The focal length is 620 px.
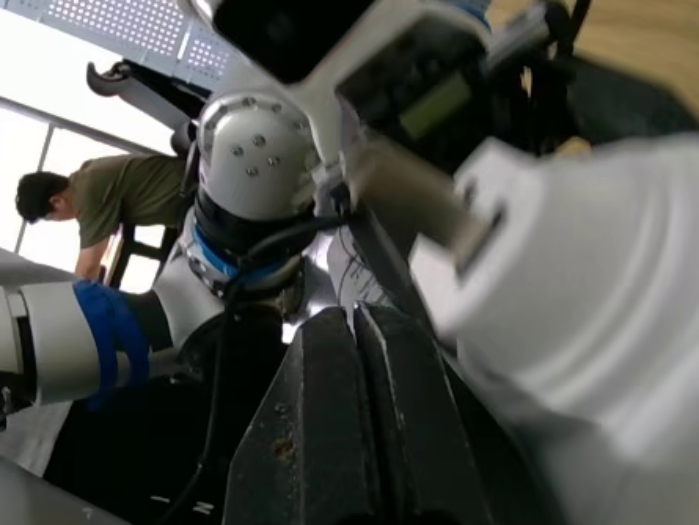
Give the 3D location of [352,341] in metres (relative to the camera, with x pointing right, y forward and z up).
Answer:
(0.000, 0.078, -0.010)

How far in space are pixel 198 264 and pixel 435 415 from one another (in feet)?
0.921

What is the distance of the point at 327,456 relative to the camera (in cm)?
6.2

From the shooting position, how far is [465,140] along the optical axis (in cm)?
16.4

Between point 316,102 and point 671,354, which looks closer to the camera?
point 671,354

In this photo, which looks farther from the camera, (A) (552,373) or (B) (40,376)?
(B) (40,376)

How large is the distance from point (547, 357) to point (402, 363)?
0.016 metres

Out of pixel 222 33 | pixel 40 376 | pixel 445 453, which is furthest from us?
pixel 40 376

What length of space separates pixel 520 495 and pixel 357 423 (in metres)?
0.018

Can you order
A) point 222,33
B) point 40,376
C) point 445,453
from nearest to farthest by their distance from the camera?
point 445,453, point 222,33, point 40,376

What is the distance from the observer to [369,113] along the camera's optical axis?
0.158 meters

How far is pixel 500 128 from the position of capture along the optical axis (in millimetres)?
167

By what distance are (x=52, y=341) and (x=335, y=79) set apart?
0.686 ft

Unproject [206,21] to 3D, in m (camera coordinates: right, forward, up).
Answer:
(-0.035, 0.147, 0.059)

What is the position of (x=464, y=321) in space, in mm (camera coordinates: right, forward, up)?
(13, 74, -7)

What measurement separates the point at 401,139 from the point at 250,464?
10.8 centimetres

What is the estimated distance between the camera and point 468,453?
0.063 meters

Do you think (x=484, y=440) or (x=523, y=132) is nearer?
(x=484, y=440)

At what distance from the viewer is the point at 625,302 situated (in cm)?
6.5

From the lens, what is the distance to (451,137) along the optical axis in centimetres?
16.2

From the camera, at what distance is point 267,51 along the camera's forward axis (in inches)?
6.21

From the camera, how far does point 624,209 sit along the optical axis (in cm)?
6.6

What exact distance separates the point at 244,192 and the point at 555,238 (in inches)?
9.02
